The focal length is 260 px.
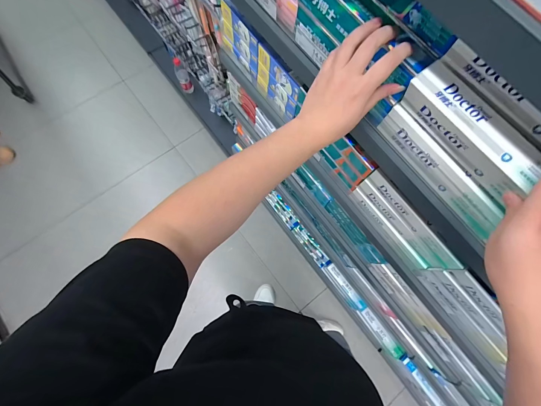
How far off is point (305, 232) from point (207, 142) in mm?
781

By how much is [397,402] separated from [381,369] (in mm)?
143

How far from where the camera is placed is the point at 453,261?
0.470 metres

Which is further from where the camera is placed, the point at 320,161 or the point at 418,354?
the point at 418,354

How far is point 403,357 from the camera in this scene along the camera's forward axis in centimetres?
103.4

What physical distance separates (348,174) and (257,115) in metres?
0.416

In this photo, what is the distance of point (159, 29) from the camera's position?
1.349 meters

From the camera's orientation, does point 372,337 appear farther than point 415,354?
Yes

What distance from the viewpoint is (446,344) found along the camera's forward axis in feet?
2.376

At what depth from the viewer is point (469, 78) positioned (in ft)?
1.020

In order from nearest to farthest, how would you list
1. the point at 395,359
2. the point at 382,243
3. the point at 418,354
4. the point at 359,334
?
the point at 382,243, the point at 418,354, the point at 395,359, the point at 359,334

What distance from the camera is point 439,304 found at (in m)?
0.594

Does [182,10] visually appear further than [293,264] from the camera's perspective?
No

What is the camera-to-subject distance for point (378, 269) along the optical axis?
787 millimetres

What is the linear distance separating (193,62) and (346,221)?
3.748ft

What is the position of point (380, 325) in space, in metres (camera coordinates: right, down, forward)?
(0.448, 0.498, 1.061)

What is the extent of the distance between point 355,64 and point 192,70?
1215 millimetres

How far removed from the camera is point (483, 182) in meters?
0.328

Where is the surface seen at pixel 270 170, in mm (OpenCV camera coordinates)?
(0, -43, 346)

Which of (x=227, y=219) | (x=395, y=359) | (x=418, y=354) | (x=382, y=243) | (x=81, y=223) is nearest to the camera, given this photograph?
(x=227, y=219)

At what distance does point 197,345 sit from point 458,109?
500mm

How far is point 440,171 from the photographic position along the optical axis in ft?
1.240

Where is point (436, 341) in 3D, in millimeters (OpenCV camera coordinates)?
(482, 401, 755)
